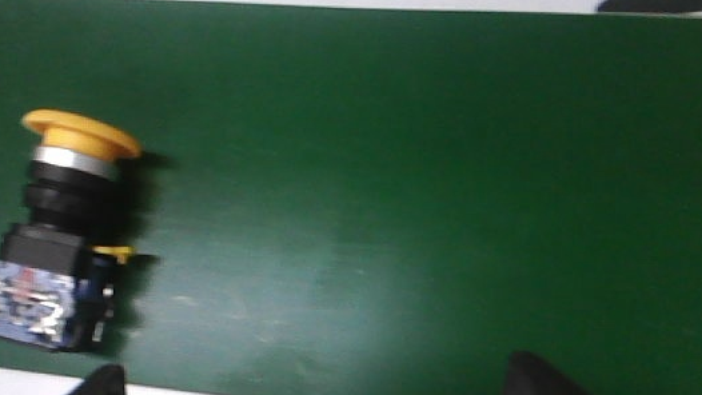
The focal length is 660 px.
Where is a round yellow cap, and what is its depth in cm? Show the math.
Location: (78, 132)
Opposite edges: (77, 150), (85, 118)
Apparent size = √((85 − 77)² + (150 − 118)²) = 33 px
Real size ≈ 1.1 cm
Depth = focal length × real size ÷ apparent size = 660 × 1.1 ÷ 33 = 22.0 cm
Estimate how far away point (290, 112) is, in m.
0.247
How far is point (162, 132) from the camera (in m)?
0.252
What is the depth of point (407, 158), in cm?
23.8
